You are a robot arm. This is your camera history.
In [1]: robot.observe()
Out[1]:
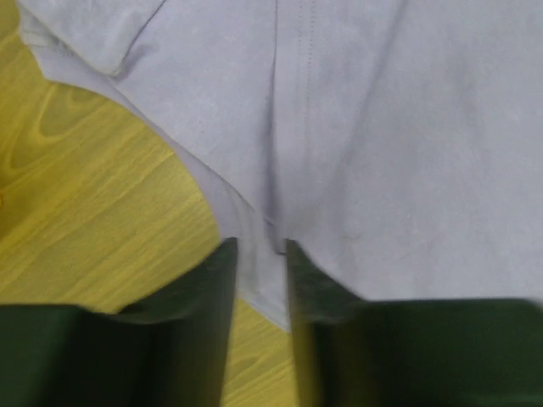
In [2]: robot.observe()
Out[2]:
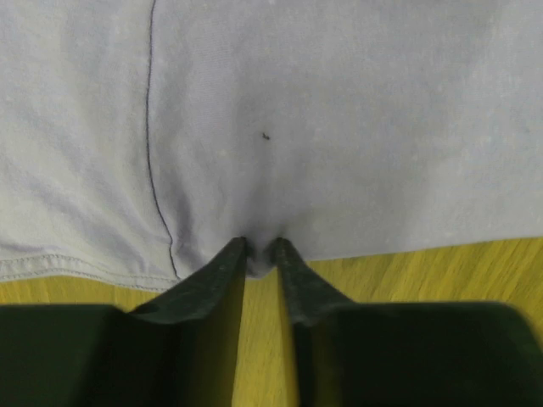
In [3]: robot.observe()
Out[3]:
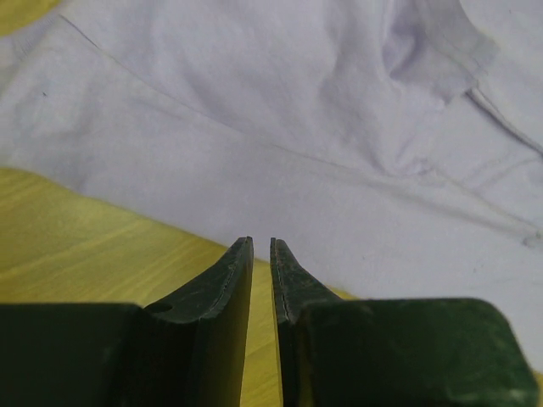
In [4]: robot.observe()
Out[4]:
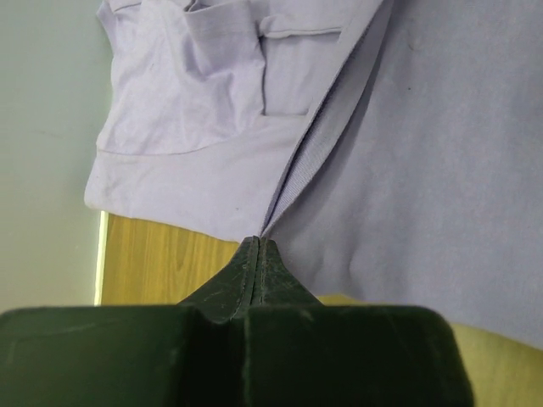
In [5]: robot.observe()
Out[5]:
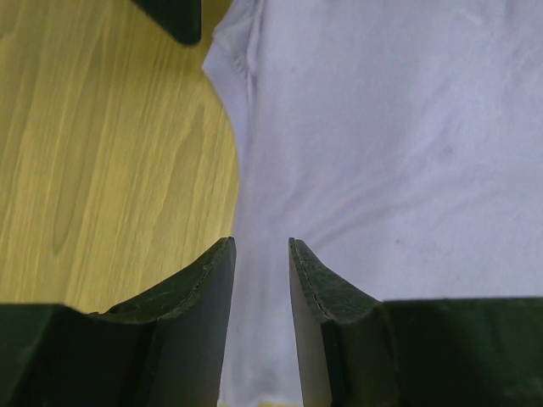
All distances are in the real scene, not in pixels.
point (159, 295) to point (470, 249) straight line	19.6 centimeters
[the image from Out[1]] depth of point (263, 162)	20.1 centimeters
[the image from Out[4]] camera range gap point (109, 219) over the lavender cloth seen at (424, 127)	22.5 centimeters
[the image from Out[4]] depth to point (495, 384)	17.3 centimeters
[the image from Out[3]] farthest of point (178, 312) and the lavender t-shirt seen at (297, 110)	The lavender t-shirt seen at (297, 110)
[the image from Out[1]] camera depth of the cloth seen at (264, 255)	21.8 centimeters
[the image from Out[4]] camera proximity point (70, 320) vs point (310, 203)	Point (70, 320)
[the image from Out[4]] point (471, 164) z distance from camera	16.3 centimeters
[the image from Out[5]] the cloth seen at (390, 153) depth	20.8 centimeters
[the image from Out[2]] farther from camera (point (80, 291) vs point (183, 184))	Point (80, 291)
